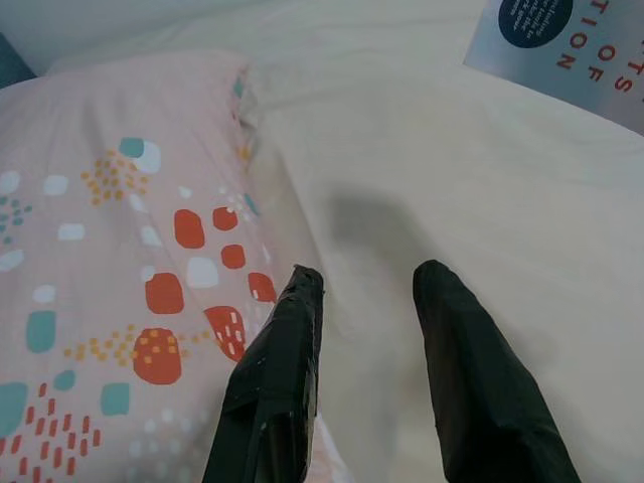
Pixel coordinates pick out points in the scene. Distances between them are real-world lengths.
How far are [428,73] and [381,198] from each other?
0.781ft

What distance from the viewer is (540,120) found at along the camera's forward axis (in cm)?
50.4

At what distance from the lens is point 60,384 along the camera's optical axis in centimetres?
23.0

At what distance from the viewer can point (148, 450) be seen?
22.4cm

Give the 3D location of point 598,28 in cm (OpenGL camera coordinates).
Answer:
(13.5, 10.7, -20.2)

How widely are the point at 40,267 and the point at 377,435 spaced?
27.1 cm

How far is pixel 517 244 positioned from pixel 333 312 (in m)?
0.195

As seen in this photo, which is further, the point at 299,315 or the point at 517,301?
the point at 517,301

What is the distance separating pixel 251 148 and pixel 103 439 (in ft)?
1.241

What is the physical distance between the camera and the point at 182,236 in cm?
31.1

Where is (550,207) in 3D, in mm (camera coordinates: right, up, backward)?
(237, 38, -428)

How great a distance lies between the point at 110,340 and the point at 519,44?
0.291 m

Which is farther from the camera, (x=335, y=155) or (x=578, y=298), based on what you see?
(x=335, y=155)

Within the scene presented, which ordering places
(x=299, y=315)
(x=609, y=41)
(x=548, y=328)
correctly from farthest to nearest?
(x=548, y=328)
(x=609, y=41)
(x=299, y=315)

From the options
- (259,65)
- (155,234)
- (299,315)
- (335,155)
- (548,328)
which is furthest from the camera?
(259,65)

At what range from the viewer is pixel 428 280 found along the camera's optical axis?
9.9cm

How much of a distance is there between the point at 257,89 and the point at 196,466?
512 mm

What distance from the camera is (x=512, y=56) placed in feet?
0.741

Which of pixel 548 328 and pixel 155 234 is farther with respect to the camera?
pixel 548 328

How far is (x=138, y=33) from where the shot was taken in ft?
2.608

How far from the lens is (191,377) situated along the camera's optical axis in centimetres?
24.8

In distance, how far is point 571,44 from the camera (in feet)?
0.695

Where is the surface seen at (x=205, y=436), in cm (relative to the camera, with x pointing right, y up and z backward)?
(-6.9, -11.1, -23.7)
